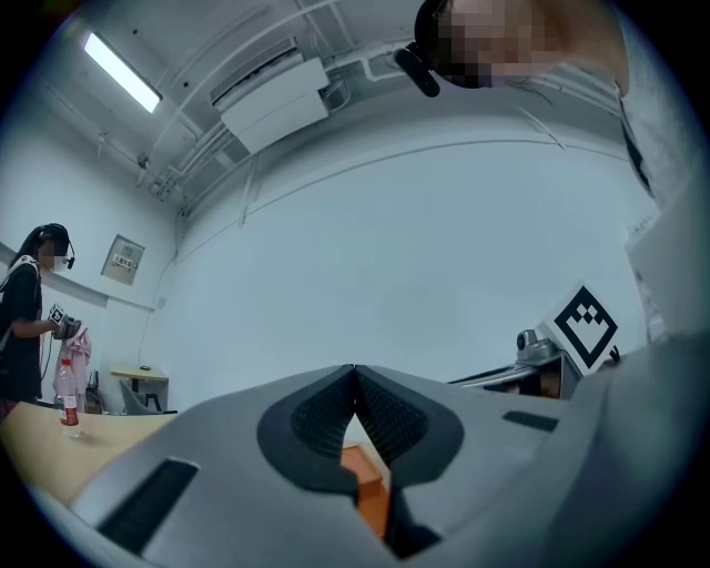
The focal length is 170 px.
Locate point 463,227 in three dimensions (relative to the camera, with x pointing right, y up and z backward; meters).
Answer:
(0.462, 0.235, -0.620)

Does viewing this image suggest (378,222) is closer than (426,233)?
No

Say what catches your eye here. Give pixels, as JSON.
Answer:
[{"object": "box", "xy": [372, 493]}]

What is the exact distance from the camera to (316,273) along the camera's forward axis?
0.785 meters

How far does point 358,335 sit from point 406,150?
3.734 ft

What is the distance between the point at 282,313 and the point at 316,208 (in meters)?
0.638

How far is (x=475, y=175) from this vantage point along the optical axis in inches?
26.64

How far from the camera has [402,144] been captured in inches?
36.34

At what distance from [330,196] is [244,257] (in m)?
0.712

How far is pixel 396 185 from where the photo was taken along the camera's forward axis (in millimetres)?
810

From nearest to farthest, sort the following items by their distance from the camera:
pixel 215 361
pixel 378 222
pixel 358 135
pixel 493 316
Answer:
pixel 493 316 < pixel 378 222 < pixel 215 361 < pixel 358 135

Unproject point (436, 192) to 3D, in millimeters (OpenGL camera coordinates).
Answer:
(405, 448, -718)

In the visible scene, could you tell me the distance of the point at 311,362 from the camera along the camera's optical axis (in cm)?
64.7

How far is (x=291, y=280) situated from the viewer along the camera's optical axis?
824 millimetres

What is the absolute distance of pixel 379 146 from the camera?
40.00 inches

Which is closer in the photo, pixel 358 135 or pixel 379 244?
pixel 379 244

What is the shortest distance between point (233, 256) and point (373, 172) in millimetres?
1147

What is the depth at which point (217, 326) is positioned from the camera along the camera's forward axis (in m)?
0.926
